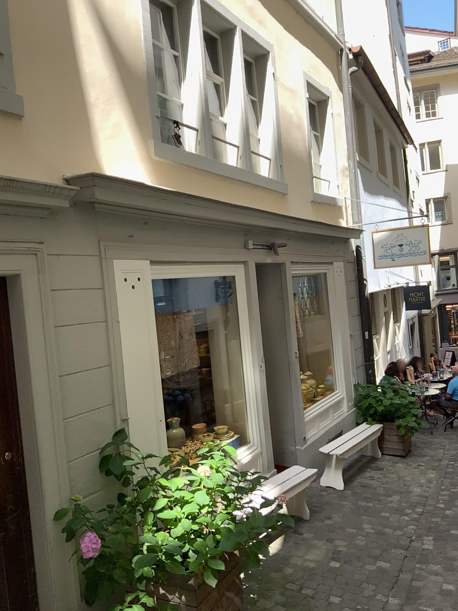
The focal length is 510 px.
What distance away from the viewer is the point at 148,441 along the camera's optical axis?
12.1ft

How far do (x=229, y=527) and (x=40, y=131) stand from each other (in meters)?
2.62

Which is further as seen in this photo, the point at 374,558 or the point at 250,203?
the point at 250,203

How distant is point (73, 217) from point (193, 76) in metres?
2.17

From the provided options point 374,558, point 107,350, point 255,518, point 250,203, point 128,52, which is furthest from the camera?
point 250,203

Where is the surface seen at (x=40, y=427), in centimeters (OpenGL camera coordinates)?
(-112, -73, -301)

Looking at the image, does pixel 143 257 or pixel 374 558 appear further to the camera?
pixel 374 558

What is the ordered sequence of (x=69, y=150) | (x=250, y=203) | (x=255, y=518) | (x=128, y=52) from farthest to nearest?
(x=250, y=203) → (x=128, y=52) → (x=69, y=150) → (x=255, y=518)

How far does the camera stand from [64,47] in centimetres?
333

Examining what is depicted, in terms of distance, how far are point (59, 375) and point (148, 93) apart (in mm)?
2337

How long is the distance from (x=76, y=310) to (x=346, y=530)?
3253 millimetres

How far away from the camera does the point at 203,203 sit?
424cm

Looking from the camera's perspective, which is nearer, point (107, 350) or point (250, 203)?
point (107, 350)

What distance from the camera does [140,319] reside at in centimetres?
378

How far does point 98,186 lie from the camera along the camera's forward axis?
3344mm

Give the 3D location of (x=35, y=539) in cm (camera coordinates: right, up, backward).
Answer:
(-115, -140, -302)

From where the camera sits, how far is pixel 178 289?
4500 mm

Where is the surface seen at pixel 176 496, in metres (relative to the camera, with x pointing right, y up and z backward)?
(-0.31, -1.11, -2.93)

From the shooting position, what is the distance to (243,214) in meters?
4.76

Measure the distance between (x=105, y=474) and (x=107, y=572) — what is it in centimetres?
63

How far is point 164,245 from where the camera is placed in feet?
13.6

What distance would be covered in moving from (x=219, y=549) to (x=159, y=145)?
3086mm

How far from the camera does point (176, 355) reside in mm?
4977
